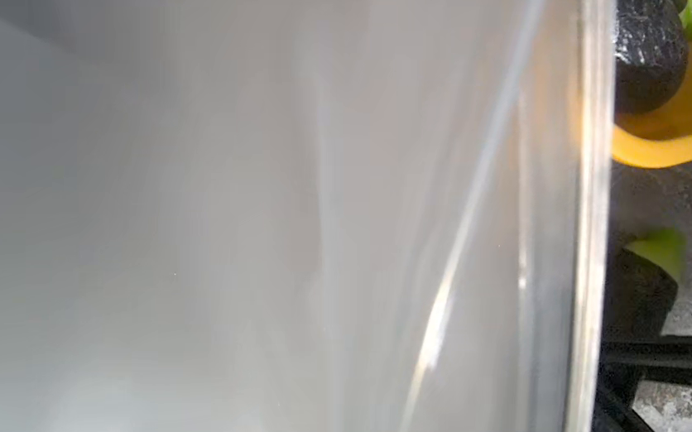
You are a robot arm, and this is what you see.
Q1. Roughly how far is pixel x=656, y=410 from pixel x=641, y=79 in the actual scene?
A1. around 16.6 cm

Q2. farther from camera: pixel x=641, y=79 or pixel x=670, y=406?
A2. pixel x=670, y=406

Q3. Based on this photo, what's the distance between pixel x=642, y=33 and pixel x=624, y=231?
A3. around 9.3 cm

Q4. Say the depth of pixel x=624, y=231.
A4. around 26.6 cm

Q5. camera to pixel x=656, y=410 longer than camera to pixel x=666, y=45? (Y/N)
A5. Y

